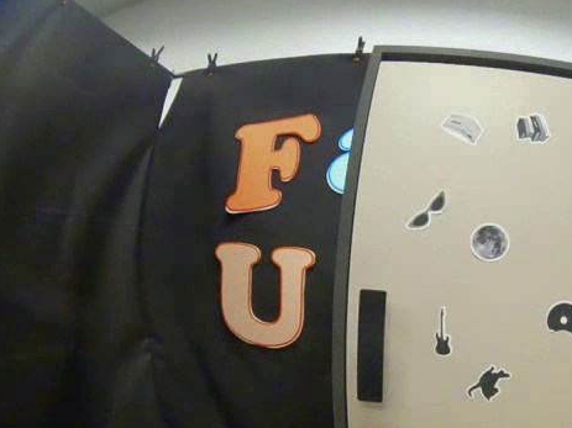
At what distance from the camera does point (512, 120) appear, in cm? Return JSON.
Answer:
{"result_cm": 38.9}
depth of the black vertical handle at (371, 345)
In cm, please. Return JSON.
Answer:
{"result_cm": 38.1}
